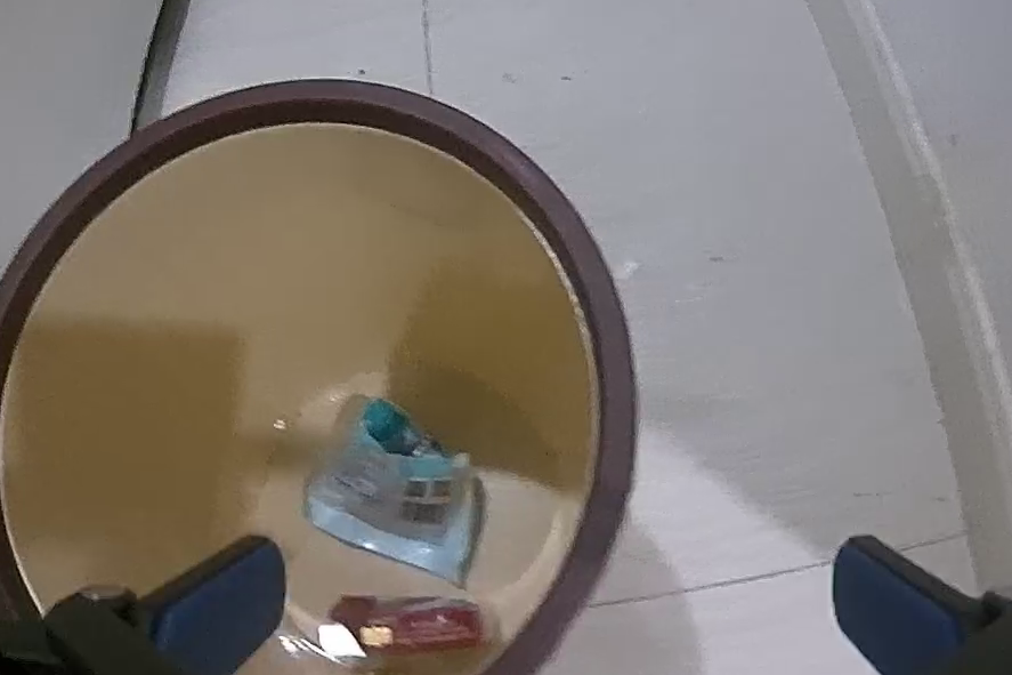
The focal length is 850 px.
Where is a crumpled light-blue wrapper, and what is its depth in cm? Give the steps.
Pixel: (393, 490)
Opposite edges: (329, 453), (479, 531)
Apparent size = √((479 − 329)² + (531 − 453)²) = 169 px
Real size ≈ 9.8 cm
Distance from the camera = focal length × real size / apparent size = 850 × 9.8 / 169 = 49.3 cm
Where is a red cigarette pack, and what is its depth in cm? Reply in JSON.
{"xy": [418, 626], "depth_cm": 42.7}
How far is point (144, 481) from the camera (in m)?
0.369
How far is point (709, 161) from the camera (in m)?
0.584
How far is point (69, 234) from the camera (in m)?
0.286
